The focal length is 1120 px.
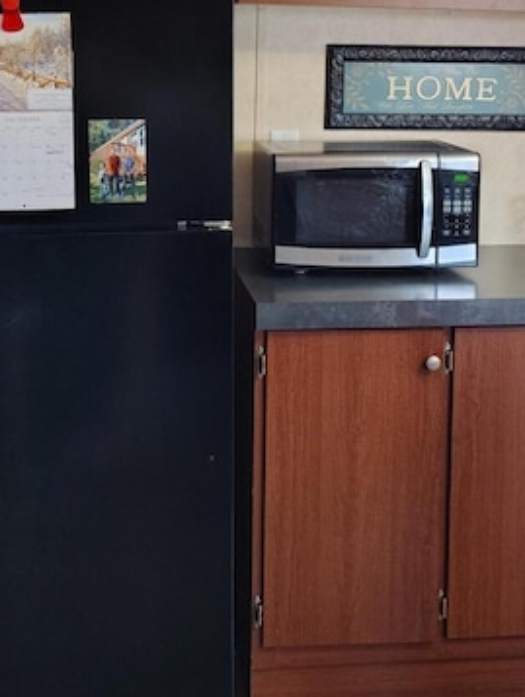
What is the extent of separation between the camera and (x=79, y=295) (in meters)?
2.20

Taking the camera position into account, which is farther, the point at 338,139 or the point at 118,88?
the point at 338,139

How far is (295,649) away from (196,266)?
3.15 feet

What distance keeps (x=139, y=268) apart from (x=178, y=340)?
0.17 m

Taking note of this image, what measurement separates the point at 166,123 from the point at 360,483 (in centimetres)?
93

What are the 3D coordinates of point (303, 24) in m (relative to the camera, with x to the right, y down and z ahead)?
(0.11, -0.84, 2.84)

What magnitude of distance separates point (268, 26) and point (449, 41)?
49 cm

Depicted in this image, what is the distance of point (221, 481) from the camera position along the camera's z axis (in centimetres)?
235

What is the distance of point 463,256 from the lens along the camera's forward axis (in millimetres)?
2665

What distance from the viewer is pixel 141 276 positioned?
7.27ft

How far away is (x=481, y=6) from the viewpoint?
2627 mm

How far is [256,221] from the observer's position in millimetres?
2914

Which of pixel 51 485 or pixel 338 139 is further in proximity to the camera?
pixel 338 139

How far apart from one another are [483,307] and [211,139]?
730 mm

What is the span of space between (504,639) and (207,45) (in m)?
1.53

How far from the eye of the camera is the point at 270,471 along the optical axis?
8.32 ft

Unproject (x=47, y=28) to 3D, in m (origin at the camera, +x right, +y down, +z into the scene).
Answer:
(-0.41, -0.60, 2.06)

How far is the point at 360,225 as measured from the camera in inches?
103

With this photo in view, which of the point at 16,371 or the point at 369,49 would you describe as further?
the point at 369,49

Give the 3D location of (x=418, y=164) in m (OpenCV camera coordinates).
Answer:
(0.36, -0.42, 2.57)

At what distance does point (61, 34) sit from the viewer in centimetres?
206
